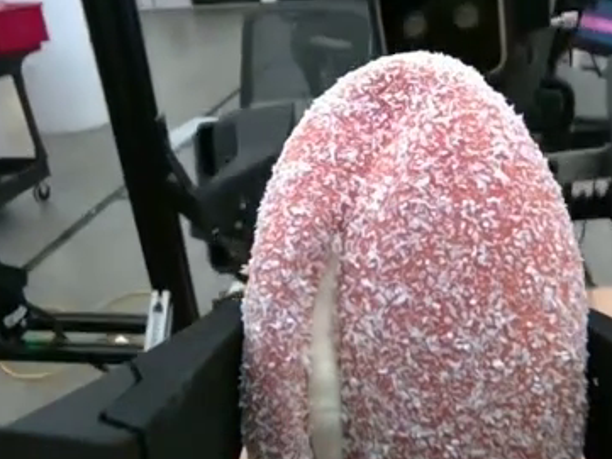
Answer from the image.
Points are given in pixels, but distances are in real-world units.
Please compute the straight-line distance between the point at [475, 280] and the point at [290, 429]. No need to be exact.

4 centimetres

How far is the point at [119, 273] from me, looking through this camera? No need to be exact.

263 centimetres

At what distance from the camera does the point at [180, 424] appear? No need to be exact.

7 centimetres

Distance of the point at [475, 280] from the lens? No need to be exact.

8 centimetres

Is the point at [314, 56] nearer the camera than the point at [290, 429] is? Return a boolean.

False

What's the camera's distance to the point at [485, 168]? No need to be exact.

8 centimetres

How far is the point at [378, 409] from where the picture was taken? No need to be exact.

8 centimetres

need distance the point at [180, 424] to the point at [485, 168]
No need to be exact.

5 centimetres

